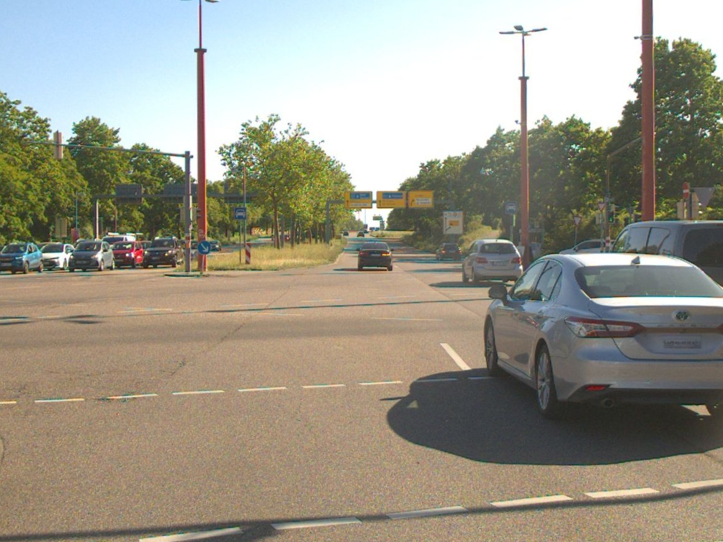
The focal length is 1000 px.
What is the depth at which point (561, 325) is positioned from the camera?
883 cm

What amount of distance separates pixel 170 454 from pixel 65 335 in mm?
9371

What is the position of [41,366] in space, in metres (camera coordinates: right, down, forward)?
(-3.97, 1.13, 12.46)

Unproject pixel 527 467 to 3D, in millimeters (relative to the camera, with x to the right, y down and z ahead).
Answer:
(1162, 1312, 7084)

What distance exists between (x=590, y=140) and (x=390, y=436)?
221ft

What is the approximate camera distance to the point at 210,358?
523 inches

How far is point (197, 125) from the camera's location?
47.6 meters

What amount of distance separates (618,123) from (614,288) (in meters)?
65.5

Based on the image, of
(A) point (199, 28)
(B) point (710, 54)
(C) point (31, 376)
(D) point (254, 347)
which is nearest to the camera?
(C) point (31, 376)

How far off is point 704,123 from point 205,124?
3322 cm

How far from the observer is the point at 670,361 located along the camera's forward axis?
311 inches

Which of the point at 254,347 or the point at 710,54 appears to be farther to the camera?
the point at 710,54

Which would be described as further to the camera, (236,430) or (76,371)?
(76,371)

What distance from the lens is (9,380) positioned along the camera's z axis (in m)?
11.4

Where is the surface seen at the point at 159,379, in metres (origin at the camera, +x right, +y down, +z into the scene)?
(-2.30, 1.18, 11.44)

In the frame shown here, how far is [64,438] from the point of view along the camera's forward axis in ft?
26.6

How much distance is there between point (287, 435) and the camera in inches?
325

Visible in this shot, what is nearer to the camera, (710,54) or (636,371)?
(636,371)

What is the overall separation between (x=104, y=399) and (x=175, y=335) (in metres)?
6.27

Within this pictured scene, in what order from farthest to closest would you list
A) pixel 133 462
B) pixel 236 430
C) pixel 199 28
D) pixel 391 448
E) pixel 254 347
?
pixel 199 28 > pixel 254 347 > pixel 236 430 > pixel 391 448 > pixel 133 462

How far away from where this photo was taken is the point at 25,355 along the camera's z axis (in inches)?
527

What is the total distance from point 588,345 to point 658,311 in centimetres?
63

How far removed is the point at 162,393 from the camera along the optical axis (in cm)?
1047
